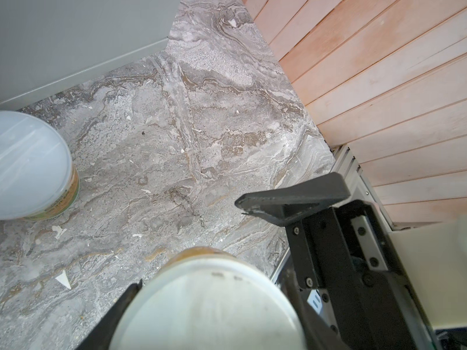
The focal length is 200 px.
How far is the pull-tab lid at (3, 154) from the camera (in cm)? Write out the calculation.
Actual size ≈ 7.4 cm
Edges: (3, 110), (3, 219)
Size in the image = 219 - 110 = 109 px
Distance from the camera = focal length * actual size / size in the image = 200 * 7.4 / 109 = 13.6 cm
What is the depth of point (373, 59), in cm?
42.5
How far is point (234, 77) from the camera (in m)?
0.388
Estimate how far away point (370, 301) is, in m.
0.121
